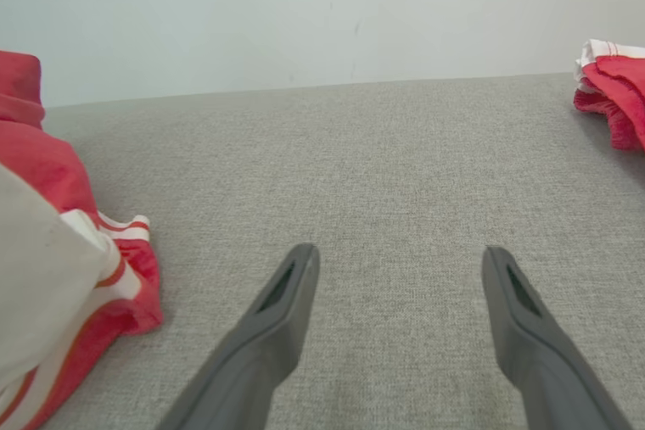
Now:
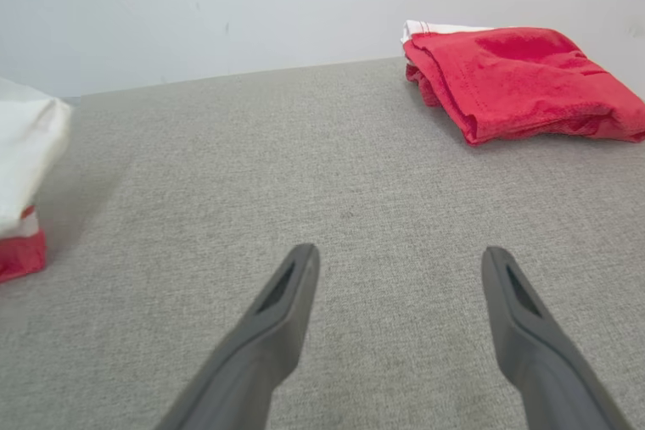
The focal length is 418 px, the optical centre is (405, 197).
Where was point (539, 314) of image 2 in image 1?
on the gripper
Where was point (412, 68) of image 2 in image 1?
[590, 96]
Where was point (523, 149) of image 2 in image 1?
out of view
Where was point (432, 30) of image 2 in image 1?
[621, 53]
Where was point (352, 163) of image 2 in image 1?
[529, 218]
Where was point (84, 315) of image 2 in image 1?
hidden
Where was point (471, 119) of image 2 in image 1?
out of view
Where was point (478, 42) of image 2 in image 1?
out of view
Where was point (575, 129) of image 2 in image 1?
out of view
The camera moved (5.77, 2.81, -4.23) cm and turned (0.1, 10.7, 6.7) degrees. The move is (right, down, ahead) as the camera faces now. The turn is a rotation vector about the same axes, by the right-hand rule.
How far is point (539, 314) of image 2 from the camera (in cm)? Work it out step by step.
In image 1: it moves with the camera, so can't triangulate
Depth ~ 8.6 cm
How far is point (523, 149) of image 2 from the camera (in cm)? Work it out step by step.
In image 1: out of view, so can't triangulate
Depth ~ 28.3 cm
